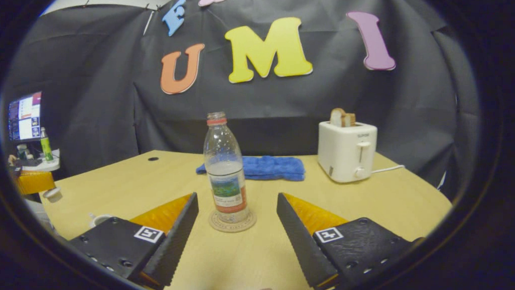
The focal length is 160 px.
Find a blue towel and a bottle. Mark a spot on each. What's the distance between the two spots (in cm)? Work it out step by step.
Blue towel: pixel (265, 168), depth: about 50.1 cm
Bottle: pixel (223, 155), depth: about 23.2 cm
Offset across the image: about 15.3 cm
Depth offset = 50.1 - 23.2 = 26.9 cm
Total distance = sqrt(offset across the image^2 + depth offset^2) = sqrt(15.3^2 + 26.9^2) = 30.9 cm
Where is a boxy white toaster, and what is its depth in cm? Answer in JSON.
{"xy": [346, 142], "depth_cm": 33.2}
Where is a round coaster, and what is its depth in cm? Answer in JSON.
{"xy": [221, 225], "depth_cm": 25.0}
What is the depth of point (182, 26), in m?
0.85
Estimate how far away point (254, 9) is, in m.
0.61
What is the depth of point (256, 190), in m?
0.41
